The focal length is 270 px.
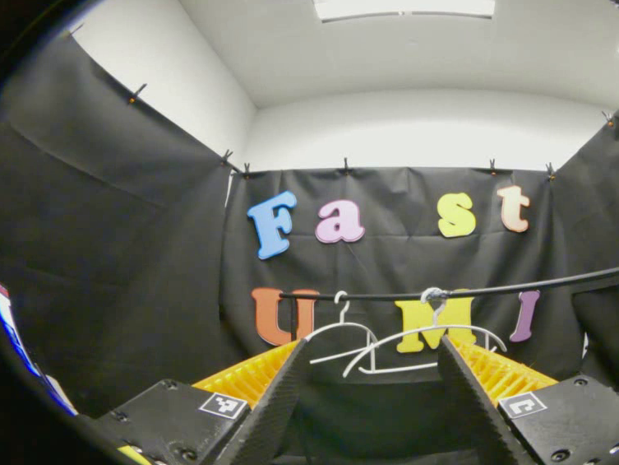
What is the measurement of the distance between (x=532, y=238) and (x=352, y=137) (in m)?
1.313

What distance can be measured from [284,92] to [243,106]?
369 millimetres

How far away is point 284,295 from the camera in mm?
684

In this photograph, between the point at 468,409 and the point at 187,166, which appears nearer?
the point at 468,409

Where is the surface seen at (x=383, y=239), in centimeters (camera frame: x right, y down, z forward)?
(28.1, 3.0, 96.1)

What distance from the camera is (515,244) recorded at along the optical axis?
757 millimetres

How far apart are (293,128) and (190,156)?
1039 millimetres

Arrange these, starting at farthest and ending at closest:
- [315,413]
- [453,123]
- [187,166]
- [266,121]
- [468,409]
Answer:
[266,121] → [453,123] → [187,166] → [315,413] → [468,409]

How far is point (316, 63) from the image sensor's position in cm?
154.7

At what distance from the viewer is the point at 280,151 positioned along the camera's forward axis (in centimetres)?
180.7

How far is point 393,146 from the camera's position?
58.53 inches

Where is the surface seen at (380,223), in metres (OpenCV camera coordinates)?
(0.275, -0.040, 0.985)

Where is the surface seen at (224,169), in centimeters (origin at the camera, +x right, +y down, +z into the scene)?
(-44.2, -34.2, 123.0)

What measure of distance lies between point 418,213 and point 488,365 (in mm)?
926

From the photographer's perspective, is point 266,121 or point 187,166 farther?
point 266,121

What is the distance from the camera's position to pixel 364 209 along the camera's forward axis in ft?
3.359

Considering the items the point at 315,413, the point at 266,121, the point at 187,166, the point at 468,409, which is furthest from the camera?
the point at 266,121

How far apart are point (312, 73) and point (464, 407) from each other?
7.051 feet

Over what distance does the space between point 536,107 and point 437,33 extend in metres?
0.974

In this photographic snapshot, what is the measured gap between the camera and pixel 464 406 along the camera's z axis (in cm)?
8.3

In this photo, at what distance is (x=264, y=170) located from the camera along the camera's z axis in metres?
1.256

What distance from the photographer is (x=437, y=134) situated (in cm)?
139.4

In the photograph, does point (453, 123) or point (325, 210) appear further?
point (453, 123)
